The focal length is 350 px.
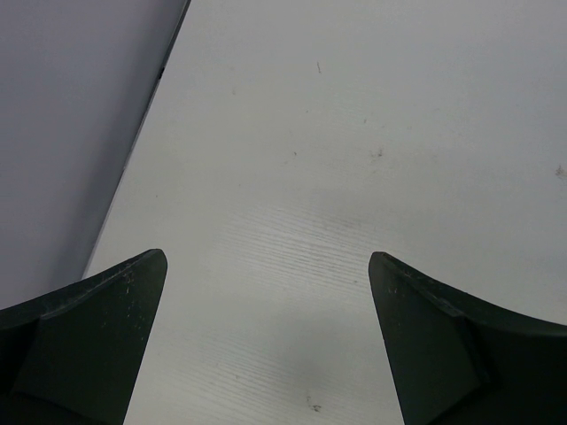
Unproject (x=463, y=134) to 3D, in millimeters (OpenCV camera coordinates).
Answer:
(206, -95, 384)

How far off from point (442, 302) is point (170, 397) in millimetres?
347

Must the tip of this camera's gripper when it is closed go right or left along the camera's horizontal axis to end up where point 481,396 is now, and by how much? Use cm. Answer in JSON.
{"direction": "right", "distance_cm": 4.6}

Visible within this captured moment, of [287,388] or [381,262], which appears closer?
[381,262]

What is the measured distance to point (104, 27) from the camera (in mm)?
380

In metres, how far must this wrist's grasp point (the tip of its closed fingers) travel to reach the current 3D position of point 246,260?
0.23

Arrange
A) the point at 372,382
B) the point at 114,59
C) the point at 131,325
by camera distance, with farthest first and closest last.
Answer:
1. the point at 114,59
2. the point at 372,382
3. the point at 131,325

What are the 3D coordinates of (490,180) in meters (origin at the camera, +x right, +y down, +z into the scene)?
(0.227, -0.042, 0.370)

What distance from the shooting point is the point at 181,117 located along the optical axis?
1.396 feet

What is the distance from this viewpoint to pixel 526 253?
350mm

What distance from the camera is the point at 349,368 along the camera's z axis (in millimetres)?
342

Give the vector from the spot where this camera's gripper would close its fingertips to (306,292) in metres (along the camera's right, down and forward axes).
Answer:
(0.033, 0.060, 0.213)

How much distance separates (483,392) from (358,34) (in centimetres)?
44.7

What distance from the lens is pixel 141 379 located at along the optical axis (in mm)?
360

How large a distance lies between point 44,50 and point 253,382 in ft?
1.24

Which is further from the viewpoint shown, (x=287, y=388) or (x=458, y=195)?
(x=458, y=195)

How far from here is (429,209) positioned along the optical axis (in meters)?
0.37

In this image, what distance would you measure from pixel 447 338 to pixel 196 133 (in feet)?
1.27

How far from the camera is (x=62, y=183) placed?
14.93 inches

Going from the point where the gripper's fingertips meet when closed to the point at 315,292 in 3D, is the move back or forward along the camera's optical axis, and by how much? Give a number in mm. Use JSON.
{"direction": "forward", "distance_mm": 212}

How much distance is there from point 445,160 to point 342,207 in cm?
12.5

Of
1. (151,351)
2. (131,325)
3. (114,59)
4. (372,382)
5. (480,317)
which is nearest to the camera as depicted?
(480,317)

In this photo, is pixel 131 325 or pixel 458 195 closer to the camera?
pixel 131 325

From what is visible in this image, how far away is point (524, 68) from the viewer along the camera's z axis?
39.4cm

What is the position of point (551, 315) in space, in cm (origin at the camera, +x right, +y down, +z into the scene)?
(26.6, 9.5, 33.5)

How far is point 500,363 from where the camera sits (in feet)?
0.20

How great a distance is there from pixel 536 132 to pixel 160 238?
17.09 inches
